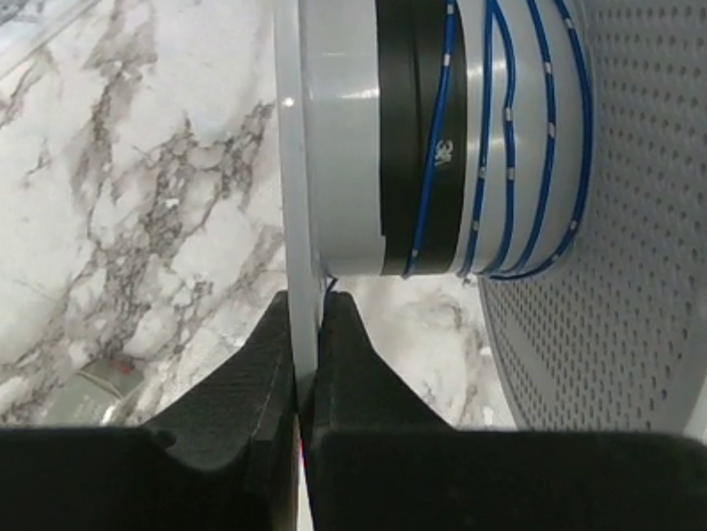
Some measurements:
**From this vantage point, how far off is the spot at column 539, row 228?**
162 mm.

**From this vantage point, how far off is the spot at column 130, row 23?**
438 mm.

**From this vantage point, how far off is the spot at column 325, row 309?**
131 mm.

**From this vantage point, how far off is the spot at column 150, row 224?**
443 mm.

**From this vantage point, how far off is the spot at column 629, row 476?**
33 mm.

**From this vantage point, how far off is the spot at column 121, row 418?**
429 mm.

